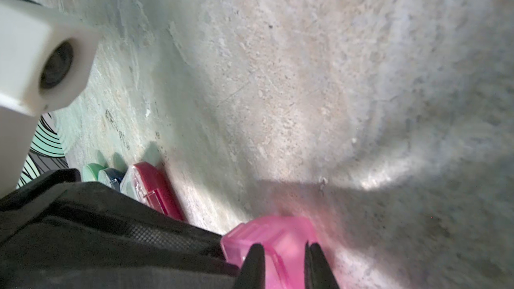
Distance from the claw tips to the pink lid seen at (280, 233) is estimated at 1.0 cm.
